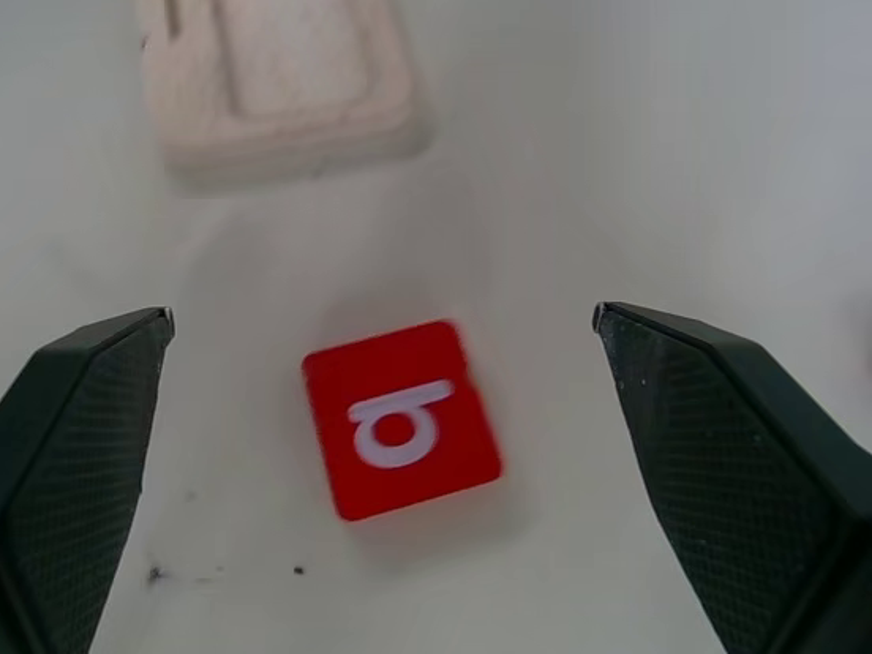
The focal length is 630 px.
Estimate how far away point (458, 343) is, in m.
0.128
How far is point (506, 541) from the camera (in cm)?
11.7
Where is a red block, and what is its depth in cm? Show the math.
Position in the image: (395, 405)
Endpoints: (375, 337), (422, 499)
Span in the image = √((422 - 375)² + (499 - 337)²) = 169 px
Real span ≈ 3.2 cm
Distance = focal length · real span / span in the image = 630 · 3.2 / 169 = 11.9 cm
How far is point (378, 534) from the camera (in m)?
0.119
